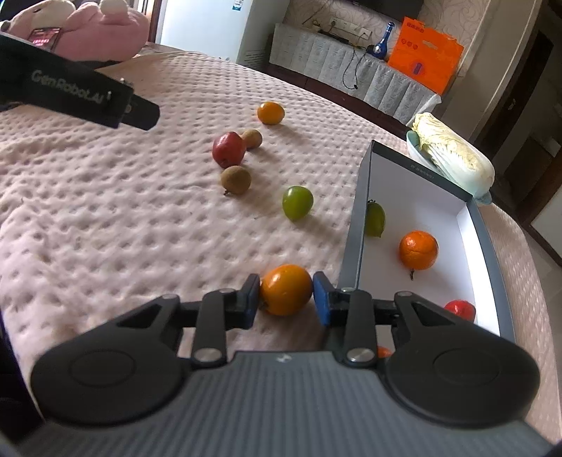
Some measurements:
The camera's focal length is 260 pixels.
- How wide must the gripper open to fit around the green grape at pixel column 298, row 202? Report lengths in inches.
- 1.2 inches wide.
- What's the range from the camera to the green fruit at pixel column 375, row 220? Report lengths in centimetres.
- Roughly 22.9 centimetres from the viewpoint.
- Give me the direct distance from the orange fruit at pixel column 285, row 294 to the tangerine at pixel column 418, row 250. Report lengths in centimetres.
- It's about 13.6 centimetres.
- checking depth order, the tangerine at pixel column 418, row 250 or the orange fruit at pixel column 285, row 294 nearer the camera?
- The orange fruit sits closer.
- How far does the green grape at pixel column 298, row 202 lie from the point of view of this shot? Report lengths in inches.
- The camera is 8.6 inches from the green grape at pixel column 298, row 202.
